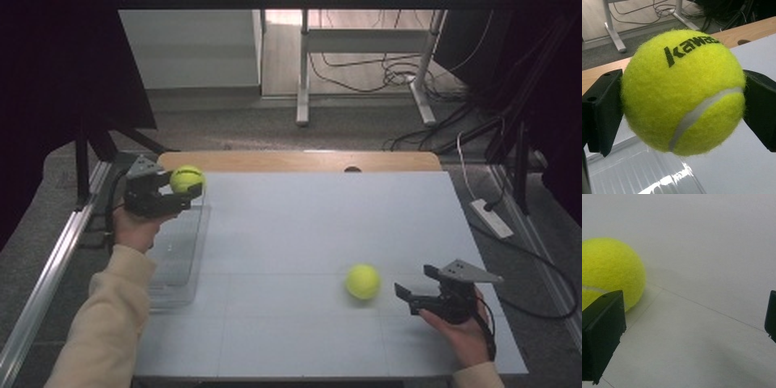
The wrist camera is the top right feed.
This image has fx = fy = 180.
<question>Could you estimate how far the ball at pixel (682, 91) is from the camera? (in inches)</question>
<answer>about 2.5in</answer>
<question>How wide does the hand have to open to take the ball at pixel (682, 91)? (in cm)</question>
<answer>about 5.3cm</answer>
